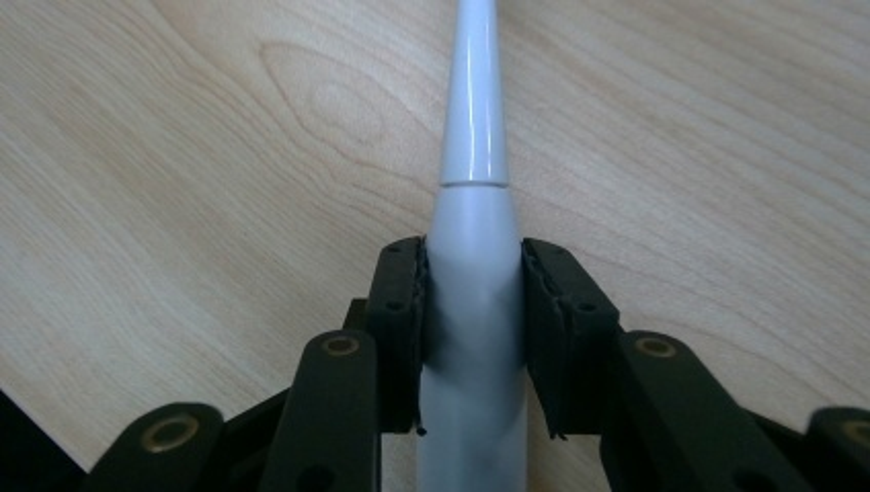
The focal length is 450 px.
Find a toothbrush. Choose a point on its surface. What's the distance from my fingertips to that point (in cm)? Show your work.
Where the fingertips would meet: pixel (469, 271), depth ≈ 11.2 cm
Toothbrush: pixel (472, 390), depth ≈ 8.5 cm
Ahead = object depth − fingertip depth = 8.5 − 11.2 = -2.7 cm
Right of the fingertips ≈ -0.1 cm
Down from the fingertips ≈ 2.1 cm
Total distance = √(ahead² + right² + down²) = √((-2.7)² + (-0.1)² + 2.1²) = 3.4 cm
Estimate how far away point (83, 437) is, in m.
0.132
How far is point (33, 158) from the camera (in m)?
0.137
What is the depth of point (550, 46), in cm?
11.6
